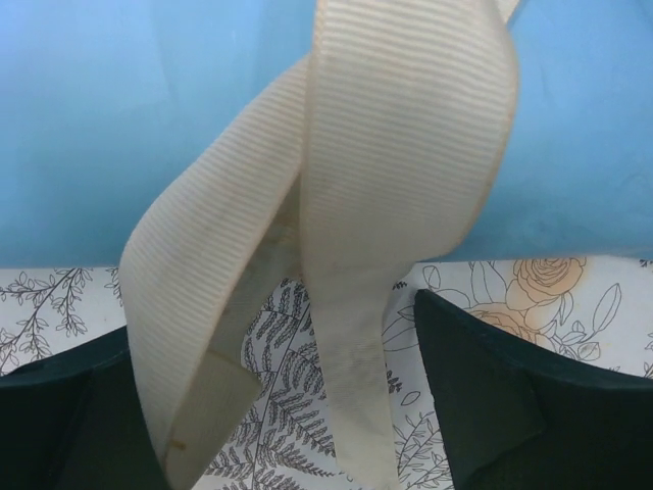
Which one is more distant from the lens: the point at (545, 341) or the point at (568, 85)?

point at (545, 341)

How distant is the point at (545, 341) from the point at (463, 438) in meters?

0.081

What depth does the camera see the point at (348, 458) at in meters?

0.171

